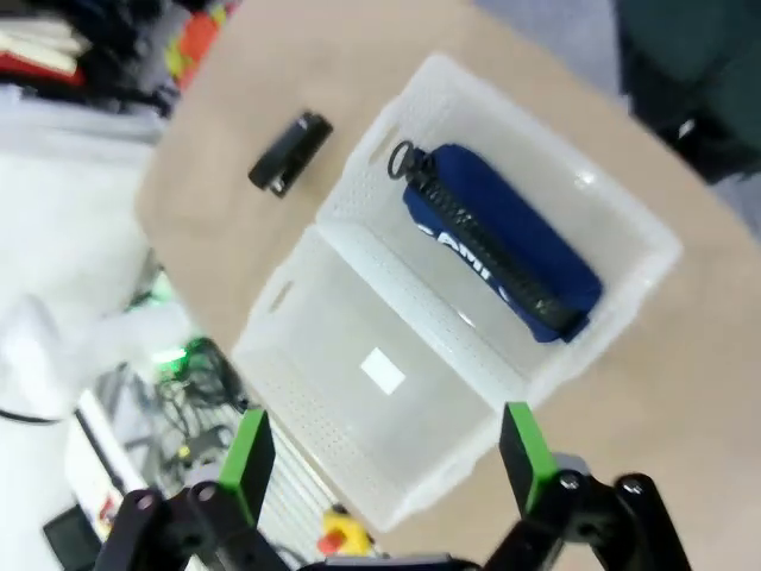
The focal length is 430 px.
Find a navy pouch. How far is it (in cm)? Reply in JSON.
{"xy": [460, 202], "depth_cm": 35.1}
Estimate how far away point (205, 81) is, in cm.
61.8
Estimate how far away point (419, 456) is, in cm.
49.4
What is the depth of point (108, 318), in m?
0.730
